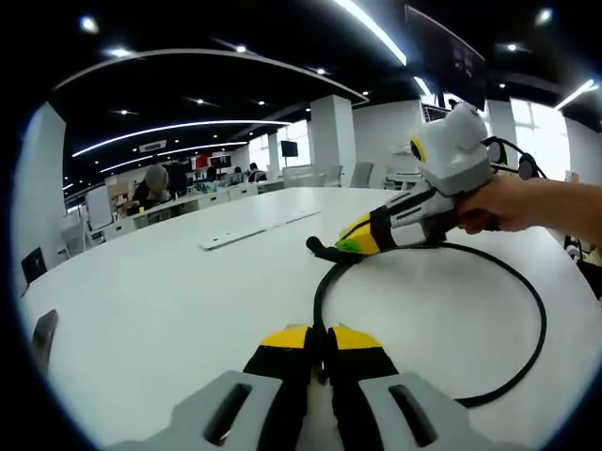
Depth estimate for point 204,382, please. Reply in plain English.

The z-distance from the camera to point 204,382 is 0.09 meters.

In this picture, how far from the camera is point 321,146? Reply in plain English.

From where the picture was taken, point 321,146 is about 4.24 meters away.

Let me know the depth of point 449,285. Reply in plain English.

Relative to the camera, point 449,285 sits at a depth of 0.16 meters.

Depth check: is point 364,101 in front of point 226,233 from the camera's point of view? True or false?

false

What is the Euclidean distance between point 204,382 and point 449,285? Reply in plain English.

The 3D distance between point 204,382 and point 449,285 comes to 0.23 meters.

What is the distance between the camera and point 384,106? Reply in plain English.

Point 384,106 lies at roughly 4.09 meters from the camera.

